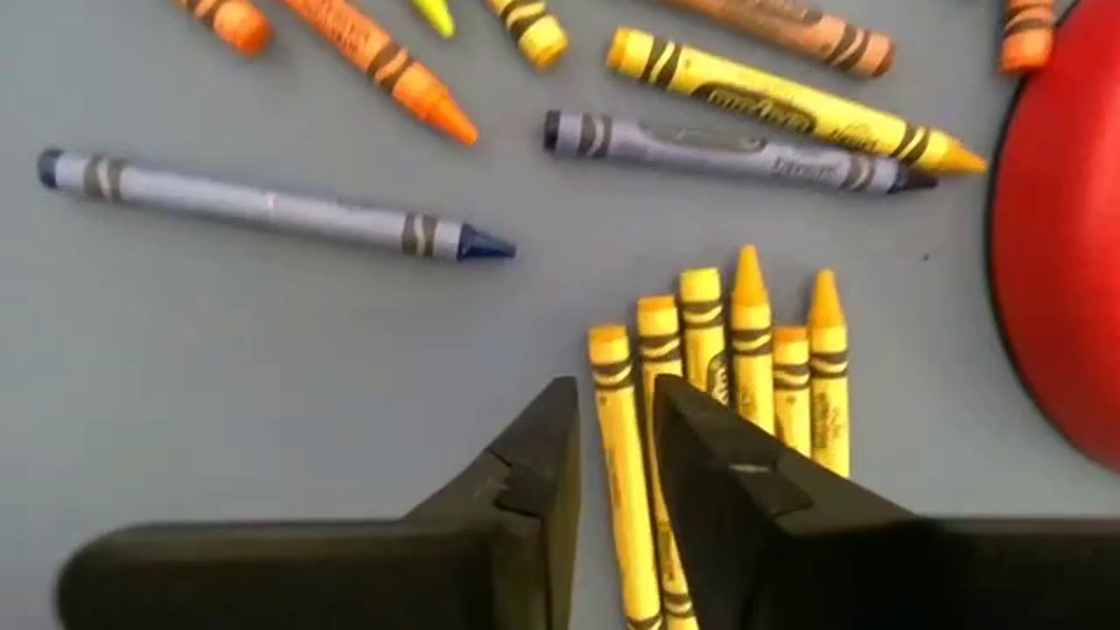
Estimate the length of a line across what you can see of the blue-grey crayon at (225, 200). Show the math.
Actual span ≈ 9.2 cm
Edge pixels: (39, 167), (514, 253)
Apparent span = √((514 - 39)² + (253 - 167)²) = 483 px
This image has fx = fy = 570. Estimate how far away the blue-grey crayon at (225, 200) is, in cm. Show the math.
Distance from the camera = focal length × actual span / apparent span = 570 × 9.2 / 483 = 10.9 cm
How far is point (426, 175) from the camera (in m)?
0.122
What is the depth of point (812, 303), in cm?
13.1
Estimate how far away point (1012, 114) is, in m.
0.137
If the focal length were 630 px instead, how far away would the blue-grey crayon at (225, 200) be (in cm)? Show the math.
Distance from the camera = focal length × actual span / apparent span = 630 × 9.2 / 483 = 12.0 cm
